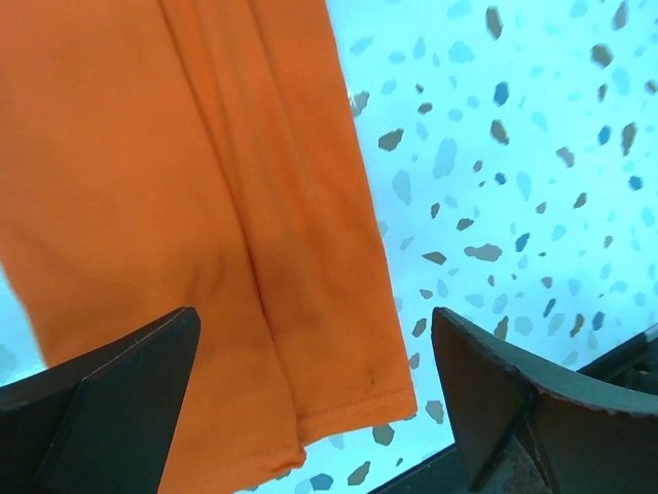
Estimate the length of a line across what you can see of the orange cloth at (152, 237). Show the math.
True size ≈ 18.7 cm
Edge pixels: (7, 272), (367, 187)
Size in pixels = sqrt((367 - 7)^2 + (272 - 187)^2) = 370 px
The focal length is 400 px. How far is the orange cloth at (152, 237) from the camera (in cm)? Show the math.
Distance from the camera = focal length * true size / size in pixels = 400 * 18.7 / 370 = 20.2 cm
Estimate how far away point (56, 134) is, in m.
0.189
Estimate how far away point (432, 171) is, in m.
0.257
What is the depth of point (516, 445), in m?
0.082
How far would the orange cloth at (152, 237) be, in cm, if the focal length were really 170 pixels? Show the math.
Distance from the camera = focal length * true size / size in pixels = 170 * 18.7 / 370 = 8.6 cm
